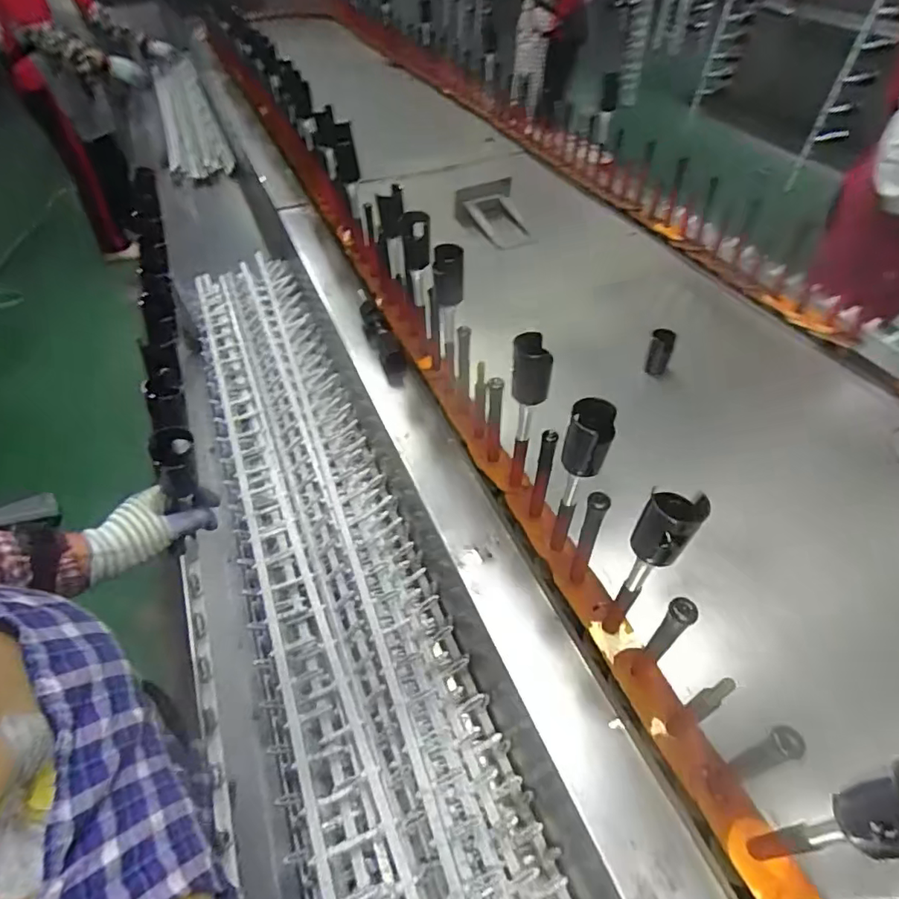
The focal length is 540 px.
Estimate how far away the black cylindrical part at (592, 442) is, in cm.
50.2
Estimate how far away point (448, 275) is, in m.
0.673
